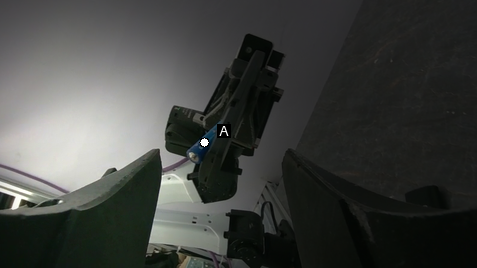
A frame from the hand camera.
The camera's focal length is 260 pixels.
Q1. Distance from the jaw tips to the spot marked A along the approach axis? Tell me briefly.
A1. Estimated 0.014 m.

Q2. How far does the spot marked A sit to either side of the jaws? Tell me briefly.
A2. Just about 0.011 m left.

